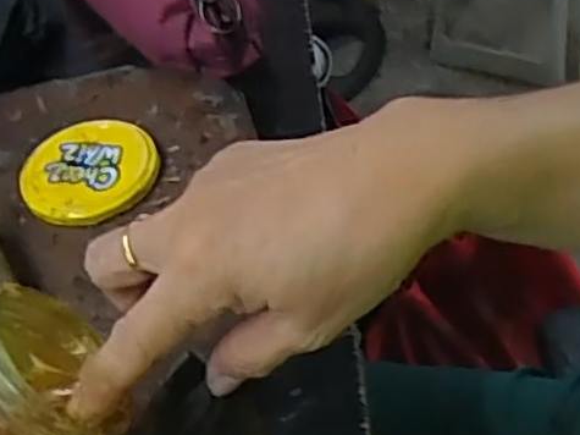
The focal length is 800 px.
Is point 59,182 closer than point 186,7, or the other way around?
point 59,182

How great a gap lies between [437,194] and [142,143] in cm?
23.0

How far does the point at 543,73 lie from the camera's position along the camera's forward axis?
1532mm

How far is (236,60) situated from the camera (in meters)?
0.508

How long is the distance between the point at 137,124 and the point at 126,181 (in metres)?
0.048

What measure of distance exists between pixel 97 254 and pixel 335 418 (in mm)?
130

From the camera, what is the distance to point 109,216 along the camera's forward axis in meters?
0.424

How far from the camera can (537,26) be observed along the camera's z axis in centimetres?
174.8

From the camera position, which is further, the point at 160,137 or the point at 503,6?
the point at 503,6

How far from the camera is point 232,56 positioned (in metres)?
0.506

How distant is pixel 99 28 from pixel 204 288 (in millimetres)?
346

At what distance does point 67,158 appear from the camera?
1.483ft

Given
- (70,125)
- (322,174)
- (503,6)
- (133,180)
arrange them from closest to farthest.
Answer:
(322,174) → (133,180) → (70,125) → (503,6)

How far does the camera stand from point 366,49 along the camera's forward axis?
170.3cm

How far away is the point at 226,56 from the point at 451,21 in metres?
1.304

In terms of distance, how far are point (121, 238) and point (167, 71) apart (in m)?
0.228

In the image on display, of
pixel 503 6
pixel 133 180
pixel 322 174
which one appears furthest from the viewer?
pixel 503 6

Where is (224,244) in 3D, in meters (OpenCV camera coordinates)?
(-0.021, 0.009, 0.264)

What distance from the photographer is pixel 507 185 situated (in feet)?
0.914

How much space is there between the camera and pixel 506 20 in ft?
5.669

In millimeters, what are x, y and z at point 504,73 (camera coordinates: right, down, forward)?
(436, -290, 1594)

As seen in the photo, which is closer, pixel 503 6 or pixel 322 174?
pixel 322 174

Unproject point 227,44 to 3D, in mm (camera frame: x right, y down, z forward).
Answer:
(-36, -104, 496)
